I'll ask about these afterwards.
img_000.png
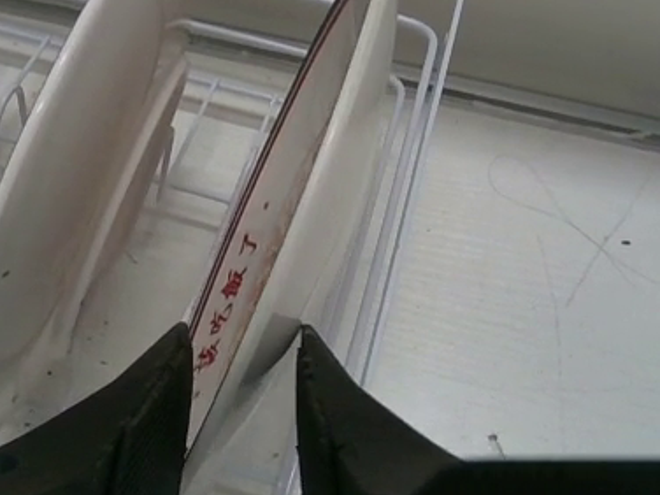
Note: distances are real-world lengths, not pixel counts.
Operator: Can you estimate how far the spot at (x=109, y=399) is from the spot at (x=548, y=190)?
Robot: 28.6 cm.
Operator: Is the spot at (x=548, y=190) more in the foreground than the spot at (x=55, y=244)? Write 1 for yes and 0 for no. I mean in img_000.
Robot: 0
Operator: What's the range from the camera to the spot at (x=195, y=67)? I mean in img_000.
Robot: 35.9 cm.
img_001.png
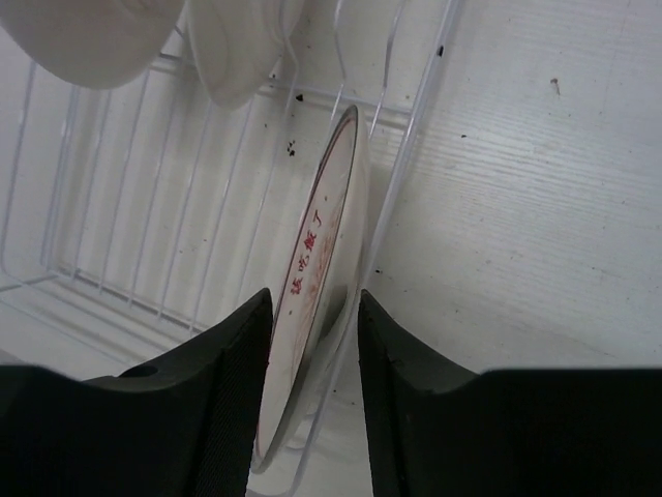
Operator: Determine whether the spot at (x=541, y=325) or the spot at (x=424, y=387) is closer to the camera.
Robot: The spot at (x=424, y=387).
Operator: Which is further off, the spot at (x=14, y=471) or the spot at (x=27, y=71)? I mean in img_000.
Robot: The spot at (x=27, y=71).
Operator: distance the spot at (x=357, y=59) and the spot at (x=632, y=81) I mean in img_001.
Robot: 16.6 cm.
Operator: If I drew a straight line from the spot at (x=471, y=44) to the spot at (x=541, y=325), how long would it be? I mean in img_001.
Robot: 18.3 cm.
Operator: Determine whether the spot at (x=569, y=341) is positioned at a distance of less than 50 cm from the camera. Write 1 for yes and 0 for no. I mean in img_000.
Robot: 1
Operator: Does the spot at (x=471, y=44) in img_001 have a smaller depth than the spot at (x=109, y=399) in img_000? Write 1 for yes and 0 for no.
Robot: 0
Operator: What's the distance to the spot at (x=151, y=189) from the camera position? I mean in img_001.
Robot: 33.4 cm.
